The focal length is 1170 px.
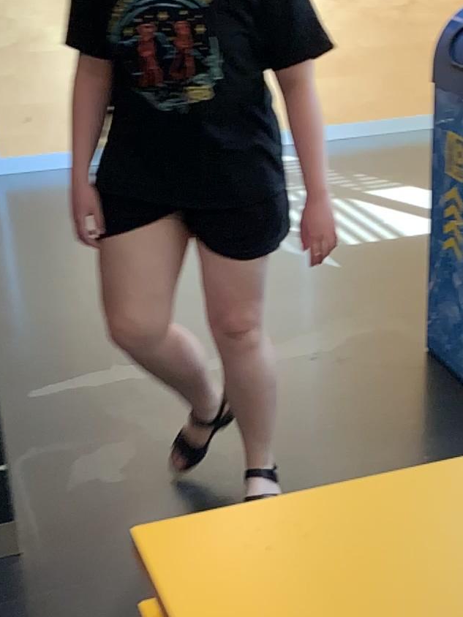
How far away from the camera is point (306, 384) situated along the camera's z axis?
139 inches

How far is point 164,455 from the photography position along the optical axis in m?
3.14

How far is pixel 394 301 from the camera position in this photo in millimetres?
4146

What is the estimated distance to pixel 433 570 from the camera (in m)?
1.09

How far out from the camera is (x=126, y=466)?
3.12m

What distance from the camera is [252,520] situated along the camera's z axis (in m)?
1.18

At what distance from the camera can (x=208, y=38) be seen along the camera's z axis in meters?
2.42
